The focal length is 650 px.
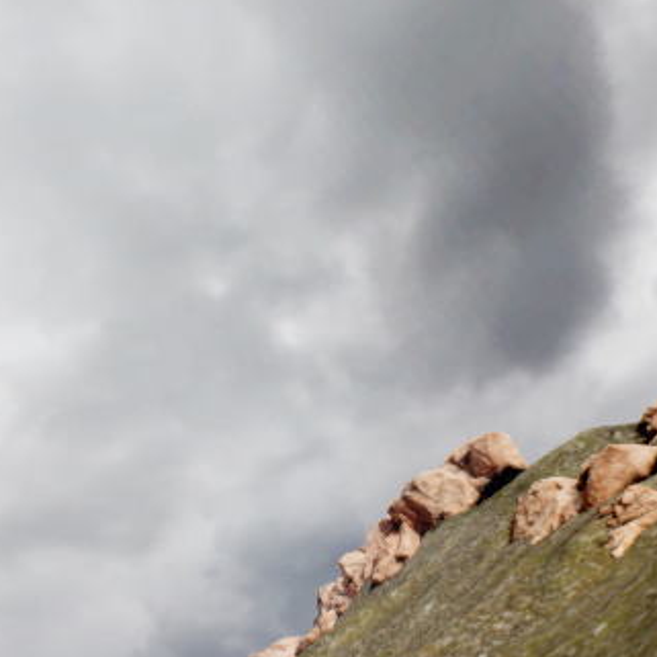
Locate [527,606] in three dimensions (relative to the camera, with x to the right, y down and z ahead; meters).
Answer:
(15.65, 22.23, 49.07)

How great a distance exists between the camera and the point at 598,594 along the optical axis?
39.4 metres

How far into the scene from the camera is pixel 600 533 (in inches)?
2120

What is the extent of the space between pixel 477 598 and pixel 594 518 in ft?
45.1

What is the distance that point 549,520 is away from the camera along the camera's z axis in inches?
2858

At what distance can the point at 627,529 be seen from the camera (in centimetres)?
5132

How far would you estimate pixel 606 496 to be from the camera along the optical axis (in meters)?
65.4

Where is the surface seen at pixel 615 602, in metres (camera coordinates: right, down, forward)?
(13.37, 12.98, 29.18)

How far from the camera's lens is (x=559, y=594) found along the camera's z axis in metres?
47.4

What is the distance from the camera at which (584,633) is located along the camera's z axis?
28.5 metres

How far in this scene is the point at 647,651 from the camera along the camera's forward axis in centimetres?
1663

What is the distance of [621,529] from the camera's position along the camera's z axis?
2021 inches

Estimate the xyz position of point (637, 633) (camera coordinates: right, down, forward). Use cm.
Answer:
(1047, 1045, 2102)
